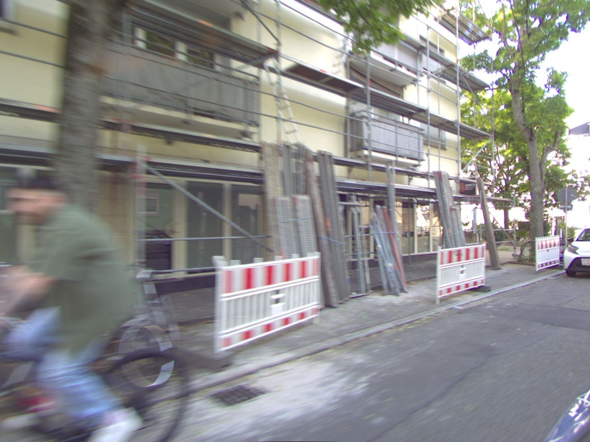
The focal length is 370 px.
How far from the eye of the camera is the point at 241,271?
8492mm

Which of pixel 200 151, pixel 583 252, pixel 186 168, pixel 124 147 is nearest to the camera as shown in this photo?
pixel 124 147

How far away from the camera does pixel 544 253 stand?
37.6 ft

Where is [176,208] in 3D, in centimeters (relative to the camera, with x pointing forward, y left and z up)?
(765, 248, 25)

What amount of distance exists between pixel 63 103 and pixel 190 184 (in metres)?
4.11

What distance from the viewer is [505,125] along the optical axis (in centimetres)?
1512

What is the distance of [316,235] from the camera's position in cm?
705

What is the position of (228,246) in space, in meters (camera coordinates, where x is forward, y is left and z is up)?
(8.42, 1.53, -0.56)

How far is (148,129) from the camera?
253 inches

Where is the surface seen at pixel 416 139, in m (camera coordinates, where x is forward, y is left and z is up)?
(12.03, -4.00, 2.59)

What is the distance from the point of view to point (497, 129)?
17.5 meters

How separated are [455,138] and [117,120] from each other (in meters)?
13.6

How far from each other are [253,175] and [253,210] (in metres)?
1.73

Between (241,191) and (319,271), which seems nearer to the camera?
(319,271)

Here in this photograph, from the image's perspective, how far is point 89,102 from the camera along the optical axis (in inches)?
153

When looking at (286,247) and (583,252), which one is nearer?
(286,247)

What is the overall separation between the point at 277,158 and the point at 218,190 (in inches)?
82.6

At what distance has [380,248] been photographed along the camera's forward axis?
27.6 feet

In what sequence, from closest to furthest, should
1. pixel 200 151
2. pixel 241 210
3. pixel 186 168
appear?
pixel 186 168
pixel 200 151
pixel 241 210

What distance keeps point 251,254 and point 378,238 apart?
3.02 metres

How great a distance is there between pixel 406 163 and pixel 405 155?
25.8 inches

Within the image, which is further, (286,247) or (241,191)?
(241,191)

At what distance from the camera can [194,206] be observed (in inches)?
311
